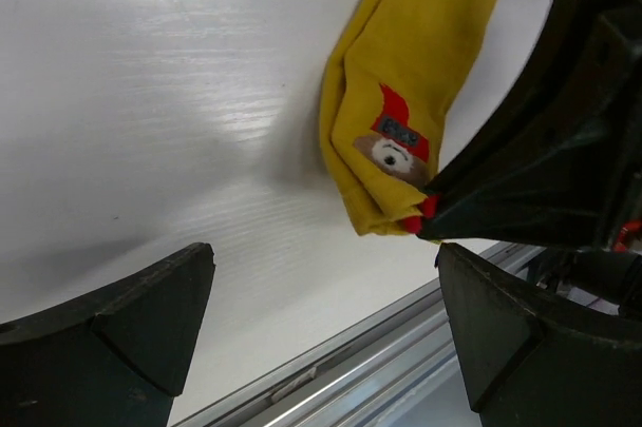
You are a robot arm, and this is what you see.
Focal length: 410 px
Advance the TCP 6.5 inches along its approach direction: would it remain short of the yellow sock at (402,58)?
=> No
How far should the hand move laterally to line up with the yellow sock (inches)?
=> 1.4 inches to the right
